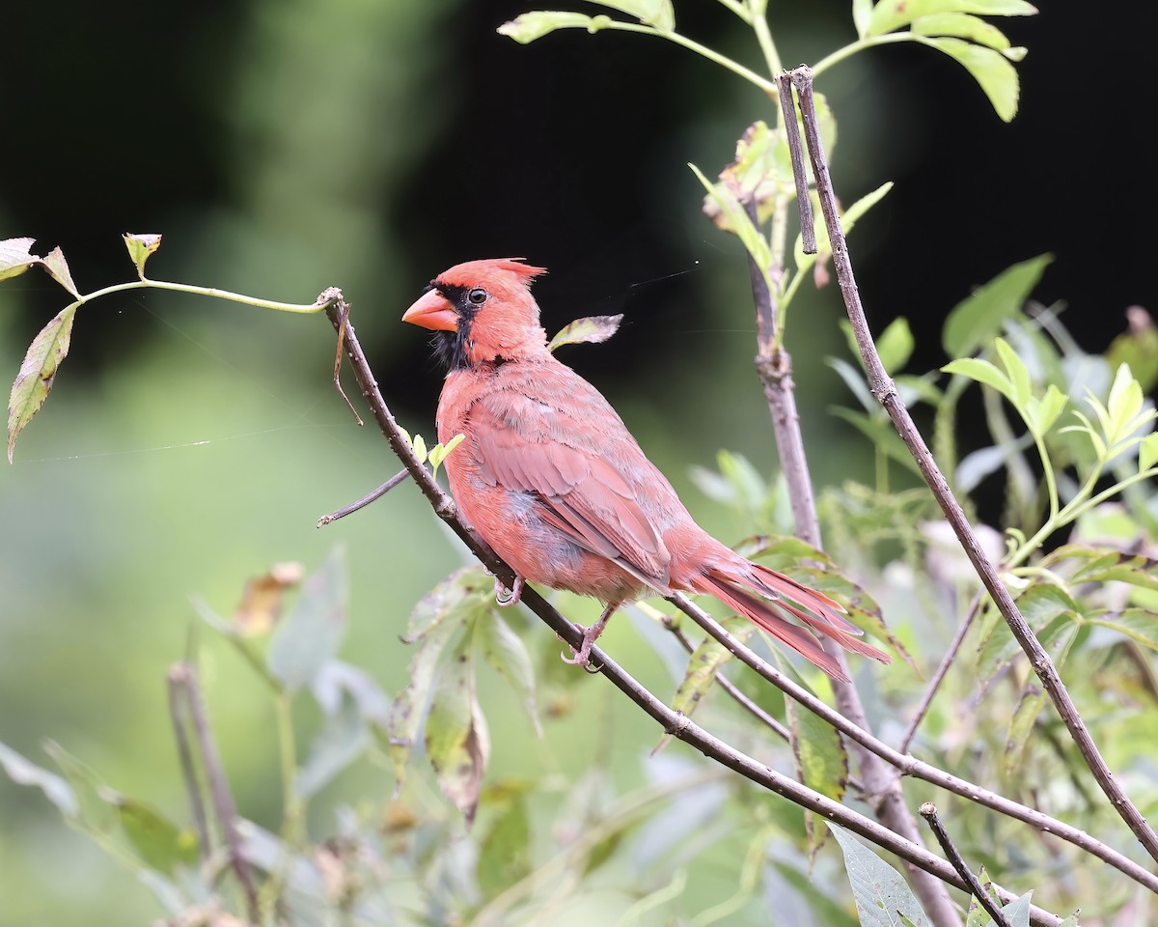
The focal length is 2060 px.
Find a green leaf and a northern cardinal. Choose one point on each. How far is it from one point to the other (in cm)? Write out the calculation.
Green leaf: pixel (458, 734), depth ≈ 73.0 cm
Northern cardinal: pixel (583, 474), depth ≈ 78.6 cm
Offset across the image ≈ 10.2 cm
Depth offset = 78.6 - 73.0 = 5.6 cm
Straight-line distance = √(offset across the image² + depth offset²) = √(10.2² + 5.6²) = 11.6 cm
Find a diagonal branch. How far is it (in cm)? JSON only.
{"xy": [616, 673], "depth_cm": 63.8}
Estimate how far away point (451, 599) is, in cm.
72.9
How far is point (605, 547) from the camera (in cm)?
78.0
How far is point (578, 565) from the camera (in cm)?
78.5
